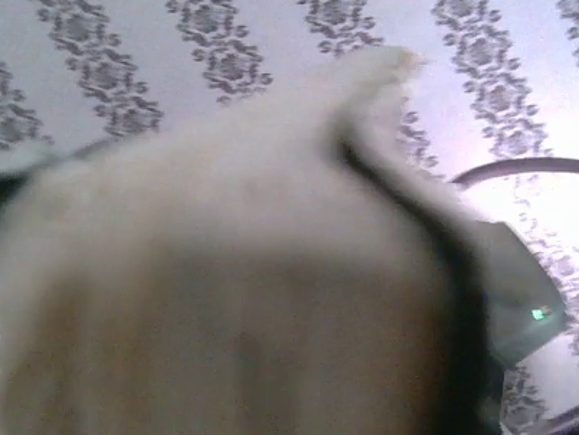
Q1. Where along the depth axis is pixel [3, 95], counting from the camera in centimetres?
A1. about 67.7 cm

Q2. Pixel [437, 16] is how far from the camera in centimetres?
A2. about 66.9 cm

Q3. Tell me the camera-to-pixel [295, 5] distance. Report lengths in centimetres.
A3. about 66.3 cm

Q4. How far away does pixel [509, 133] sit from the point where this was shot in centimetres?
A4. about 69.8 cm

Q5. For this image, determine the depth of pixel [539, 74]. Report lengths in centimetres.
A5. about 68.5 cm

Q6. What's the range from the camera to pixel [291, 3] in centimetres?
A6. about 66.2 cm

